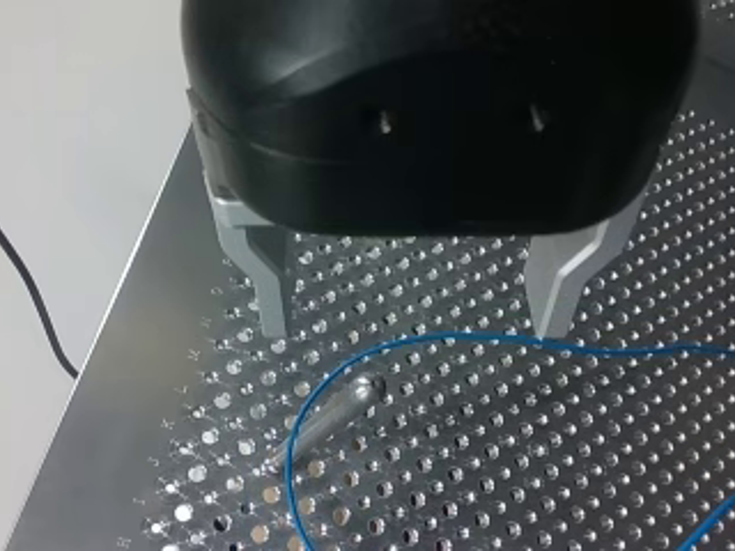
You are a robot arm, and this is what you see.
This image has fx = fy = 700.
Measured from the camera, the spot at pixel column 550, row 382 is 44.5 cm away.
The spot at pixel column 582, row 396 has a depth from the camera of 44.8 cm.
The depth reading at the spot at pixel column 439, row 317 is 43.9 cm.
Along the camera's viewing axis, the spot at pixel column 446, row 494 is 39.5 cm out.
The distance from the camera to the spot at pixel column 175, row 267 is 39.6 cm.
